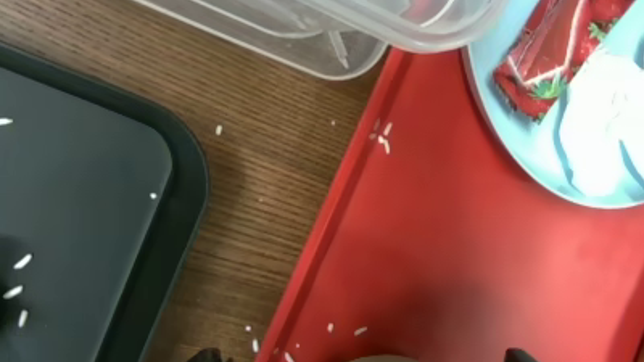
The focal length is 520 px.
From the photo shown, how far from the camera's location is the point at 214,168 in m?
0.207

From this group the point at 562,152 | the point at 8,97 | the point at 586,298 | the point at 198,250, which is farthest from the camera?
the point at 586,298

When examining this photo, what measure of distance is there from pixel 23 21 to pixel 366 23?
5.18 inches

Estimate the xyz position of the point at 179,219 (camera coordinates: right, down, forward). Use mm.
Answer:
(-52, 14, 200)

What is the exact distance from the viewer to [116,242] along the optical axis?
0.652 feet

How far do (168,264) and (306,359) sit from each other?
0.075 metres

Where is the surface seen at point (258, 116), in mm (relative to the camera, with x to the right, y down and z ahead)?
(-24, -25, 208)

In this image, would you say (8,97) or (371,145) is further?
(371,145)

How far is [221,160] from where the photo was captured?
207 mm

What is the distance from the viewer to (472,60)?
205 millimetres

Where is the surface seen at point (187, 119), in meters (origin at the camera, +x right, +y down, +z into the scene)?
(-0.049, -0.023, 0.201)

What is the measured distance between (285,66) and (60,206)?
96 mm

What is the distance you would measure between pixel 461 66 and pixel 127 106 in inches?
5.31

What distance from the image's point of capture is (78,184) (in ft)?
0.628

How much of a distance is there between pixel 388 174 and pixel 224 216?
0.070 meters

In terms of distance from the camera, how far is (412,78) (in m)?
0.219

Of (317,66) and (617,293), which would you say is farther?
(617,293)

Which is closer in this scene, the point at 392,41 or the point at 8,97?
the point at 392,41

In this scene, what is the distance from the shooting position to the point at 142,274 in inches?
7.96

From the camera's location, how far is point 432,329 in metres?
0.245

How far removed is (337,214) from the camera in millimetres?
215

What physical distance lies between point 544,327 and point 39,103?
250mm

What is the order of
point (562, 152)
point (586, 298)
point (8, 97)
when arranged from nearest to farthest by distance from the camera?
point (8, 97) < point (562, 152) < point (586, 298)
